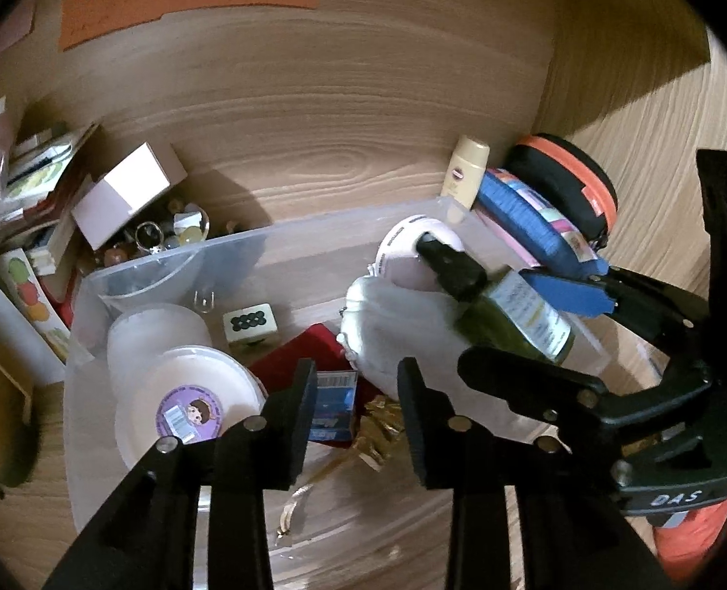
- point (x=251, y=434) distance from lens: 7.1 centimeters.
- point (x=349, y=339) distance to camera: 15.9 centimeters.
- range to point (x=224, y=224): 25.0 centimeters.
- 3D dist point (x=244, y=337) to point (x=358, y=545): 13.8 centimeters.
- z offset point (x=232, y=184) from point (x=244, y=337): 5.8 centimeters.
